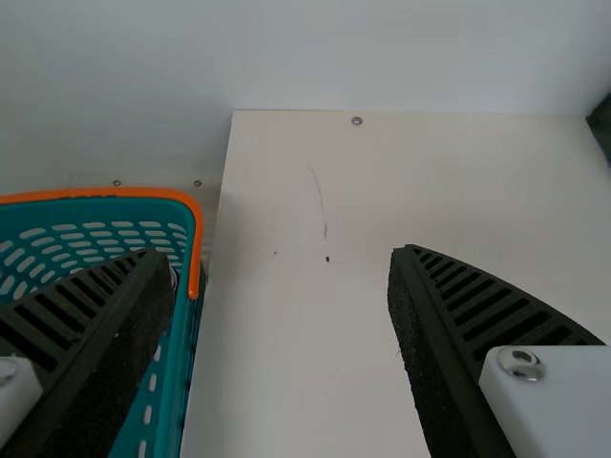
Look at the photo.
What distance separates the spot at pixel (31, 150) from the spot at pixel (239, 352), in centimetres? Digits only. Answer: 46.9
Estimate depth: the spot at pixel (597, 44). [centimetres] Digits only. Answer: 42.0
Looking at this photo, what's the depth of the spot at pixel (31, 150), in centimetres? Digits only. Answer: 56.0
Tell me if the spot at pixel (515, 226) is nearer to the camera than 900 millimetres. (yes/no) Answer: Yes.
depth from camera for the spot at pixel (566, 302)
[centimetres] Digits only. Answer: 37.9
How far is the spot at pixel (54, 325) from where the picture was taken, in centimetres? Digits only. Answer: 8.0
